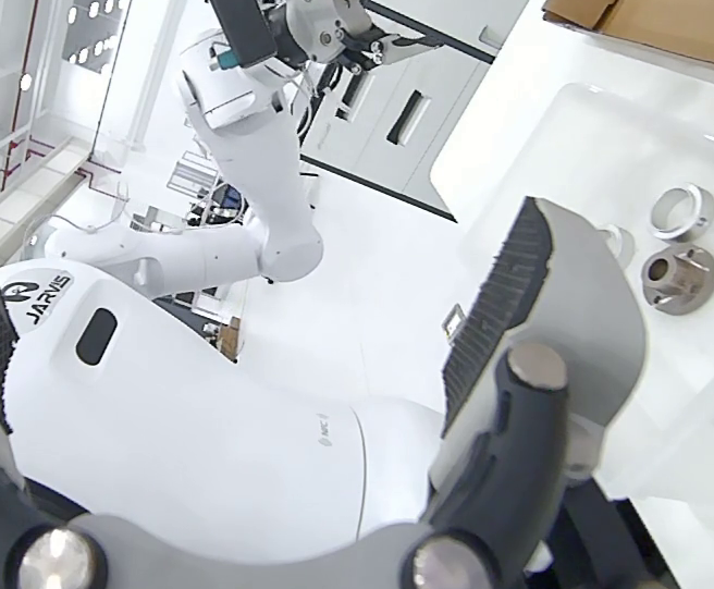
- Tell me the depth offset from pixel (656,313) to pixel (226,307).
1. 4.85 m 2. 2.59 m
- 1. 4.85 m
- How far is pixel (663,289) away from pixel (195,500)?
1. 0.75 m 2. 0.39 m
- 2. 0.39 m
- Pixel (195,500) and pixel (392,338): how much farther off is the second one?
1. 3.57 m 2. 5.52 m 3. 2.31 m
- 3. 2.31 m
